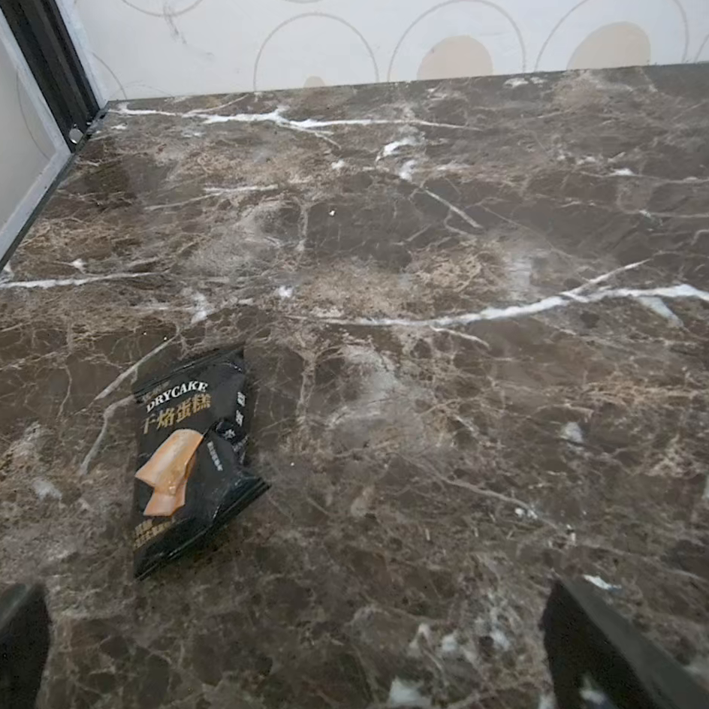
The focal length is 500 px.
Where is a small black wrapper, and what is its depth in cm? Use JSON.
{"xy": [194, 487], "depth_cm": 17.1}
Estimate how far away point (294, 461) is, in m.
0.197
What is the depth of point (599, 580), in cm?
15.9
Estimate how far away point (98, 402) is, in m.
0.226
